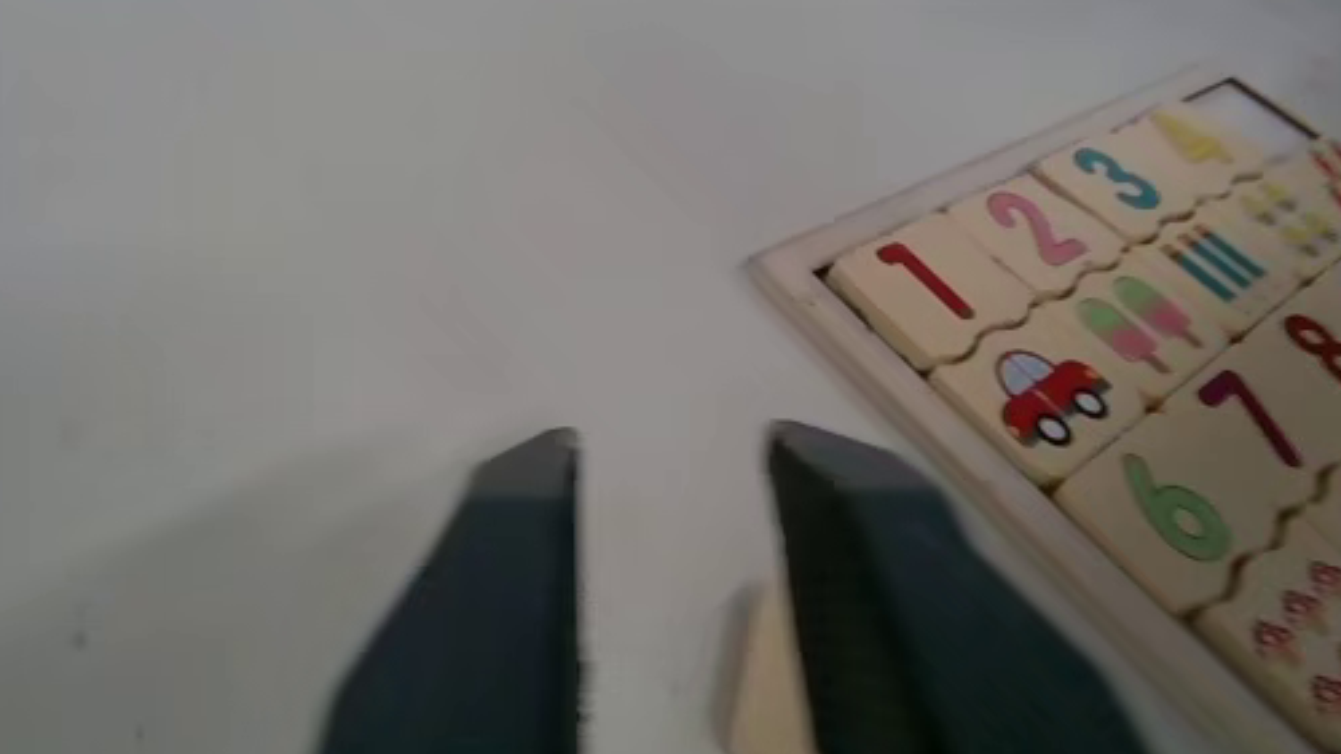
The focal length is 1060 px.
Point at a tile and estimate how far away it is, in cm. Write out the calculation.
Pixel: (918, 283)
Opposite edges: (877, 239), (978, 335)
Size in the image = √((978 - 877)² + (335 - 239)²) = 139 px
Actual size ≈ 2.6 cm
Distance from the camera = focal length × actual size / size in the image = 1060 × 2.6 / 139 = 19.8 cm
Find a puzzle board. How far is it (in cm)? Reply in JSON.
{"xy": [1146, 323], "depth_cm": 20.7}
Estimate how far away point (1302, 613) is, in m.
0.169
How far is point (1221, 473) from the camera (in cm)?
18.4
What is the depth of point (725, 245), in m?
0.201
